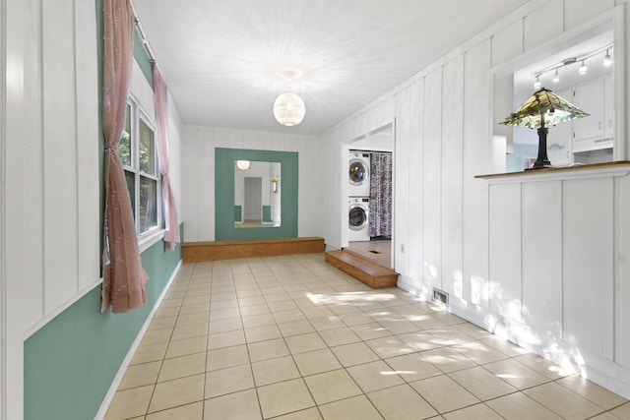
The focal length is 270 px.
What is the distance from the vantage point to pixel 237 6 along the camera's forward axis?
223 cm

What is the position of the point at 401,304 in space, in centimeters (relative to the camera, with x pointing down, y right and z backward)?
(112, 102, -323)

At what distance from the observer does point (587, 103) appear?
136 inches

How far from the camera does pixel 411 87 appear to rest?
138 inches

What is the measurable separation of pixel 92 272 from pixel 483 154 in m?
3.11

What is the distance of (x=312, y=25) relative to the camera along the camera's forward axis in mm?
2467

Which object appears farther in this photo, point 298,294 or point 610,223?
point 298,294

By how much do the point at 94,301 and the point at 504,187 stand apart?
3.09 metres

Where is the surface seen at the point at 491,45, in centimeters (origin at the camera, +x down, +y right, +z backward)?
(-151, 162, -250)

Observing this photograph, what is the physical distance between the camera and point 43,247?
1.02 metres

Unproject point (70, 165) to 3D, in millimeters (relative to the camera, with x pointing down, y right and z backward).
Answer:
(-197, -1089, -1212)

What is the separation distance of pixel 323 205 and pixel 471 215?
4.10 meters

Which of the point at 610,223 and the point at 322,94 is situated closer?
the point at 610,223

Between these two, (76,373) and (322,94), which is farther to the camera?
(322,94)

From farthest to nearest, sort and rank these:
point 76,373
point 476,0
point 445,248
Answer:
point 445,248 > point 476,0 > point 76,373

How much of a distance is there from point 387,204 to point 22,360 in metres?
6.59

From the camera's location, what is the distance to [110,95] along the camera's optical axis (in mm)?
1571

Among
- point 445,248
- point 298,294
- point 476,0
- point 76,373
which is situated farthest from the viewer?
point 298,294

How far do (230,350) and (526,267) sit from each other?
98.9 inches

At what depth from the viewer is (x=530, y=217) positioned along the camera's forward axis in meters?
2.19

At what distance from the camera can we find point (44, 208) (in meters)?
1.03

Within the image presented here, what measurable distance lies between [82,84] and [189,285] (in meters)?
3.22

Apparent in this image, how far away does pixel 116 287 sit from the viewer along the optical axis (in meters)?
1.61
